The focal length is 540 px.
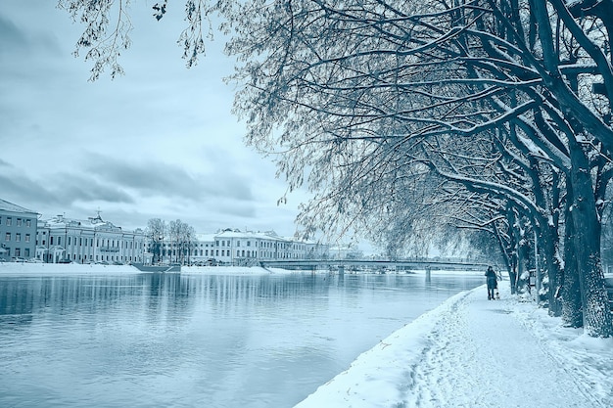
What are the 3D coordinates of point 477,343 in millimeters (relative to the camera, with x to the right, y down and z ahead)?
(4137, 3390, 13031)

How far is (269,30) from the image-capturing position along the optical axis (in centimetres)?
938

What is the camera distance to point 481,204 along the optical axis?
99.5 feet

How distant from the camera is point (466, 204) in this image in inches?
1128

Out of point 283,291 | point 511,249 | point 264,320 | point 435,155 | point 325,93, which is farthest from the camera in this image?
point 283,291

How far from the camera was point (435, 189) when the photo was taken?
19391mm

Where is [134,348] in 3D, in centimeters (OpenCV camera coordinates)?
(-482, 407, 1510)

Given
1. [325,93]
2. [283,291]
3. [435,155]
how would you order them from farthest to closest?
[283,291], [435,155], [325,93]

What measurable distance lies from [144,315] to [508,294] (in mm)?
27544

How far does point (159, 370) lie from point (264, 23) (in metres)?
7.98

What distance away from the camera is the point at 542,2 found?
26.1 feet

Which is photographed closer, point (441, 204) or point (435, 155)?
point (435, 155)

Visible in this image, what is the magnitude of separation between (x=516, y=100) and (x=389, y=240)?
36.8ft

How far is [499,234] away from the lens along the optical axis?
128 feet

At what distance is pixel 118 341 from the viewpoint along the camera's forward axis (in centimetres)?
1622

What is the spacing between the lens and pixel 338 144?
12156mm

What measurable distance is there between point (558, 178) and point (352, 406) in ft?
49.7

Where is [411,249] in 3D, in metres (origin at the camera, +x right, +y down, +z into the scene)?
(5.28, 2.26, 26.98)

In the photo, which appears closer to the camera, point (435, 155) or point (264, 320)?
point (435, 155)

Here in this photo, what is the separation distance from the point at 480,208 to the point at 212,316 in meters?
18.8

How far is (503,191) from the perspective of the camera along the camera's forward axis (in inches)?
674

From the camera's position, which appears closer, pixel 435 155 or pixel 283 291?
pixel 435 155

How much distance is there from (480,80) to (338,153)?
3.86 metres
